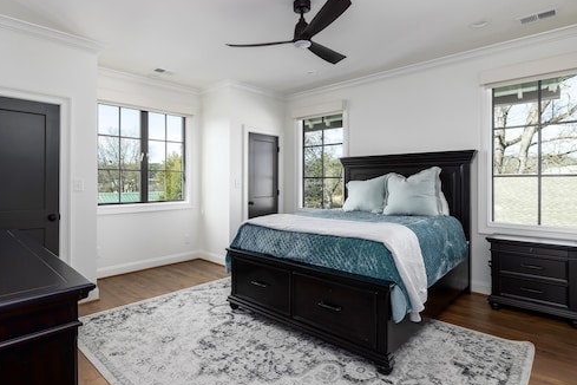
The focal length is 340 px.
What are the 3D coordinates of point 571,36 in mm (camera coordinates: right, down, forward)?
(2641, -1468, 3258)

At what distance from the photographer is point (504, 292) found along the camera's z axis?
3361 millimetres

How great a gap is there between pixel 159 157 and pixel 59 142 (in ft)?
5.46

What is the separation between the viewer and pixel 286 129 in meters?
5.74

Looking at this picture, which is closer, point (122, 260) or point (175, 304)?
point (175, 304)

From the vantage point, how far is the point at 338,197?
205 inches

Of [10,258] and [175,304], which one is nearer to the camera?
[10,258]

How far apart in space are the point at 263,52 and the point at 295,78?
1110 mm

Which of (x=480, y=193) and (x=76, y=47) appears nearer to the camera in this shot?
(x=76, y=47)

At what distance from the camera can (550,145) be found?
138 inches

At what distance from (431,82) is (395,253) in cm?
273

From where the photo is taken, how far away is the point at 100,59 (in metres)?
3.86

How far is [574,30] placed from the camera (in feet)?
10.6

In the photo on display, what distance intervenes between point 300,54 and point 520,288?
3.19 metres

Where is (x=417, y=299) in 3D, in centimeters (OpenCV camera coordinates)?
(82, 68, 227)

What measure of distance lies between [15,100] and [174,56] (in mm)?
1586

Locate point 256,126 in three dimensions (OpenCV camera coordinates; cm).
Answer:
(-50, -101, 521)

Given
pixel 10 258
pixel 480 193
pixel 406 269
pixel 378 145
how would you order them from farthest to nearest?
1. pixel 378 145
2. pixel 480 193
3. pixel 406 269
4. pixel 10 258

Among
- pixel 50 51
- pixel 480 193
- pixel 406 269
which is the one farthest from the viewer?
pixel 480 193

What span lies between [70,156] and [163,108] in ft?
5.65

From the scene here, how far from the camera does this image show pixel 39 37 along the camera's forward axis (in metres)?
3.01

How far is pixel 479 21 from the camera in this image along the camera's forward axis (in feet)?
10.1

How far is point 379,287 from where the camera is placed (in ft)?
7.32
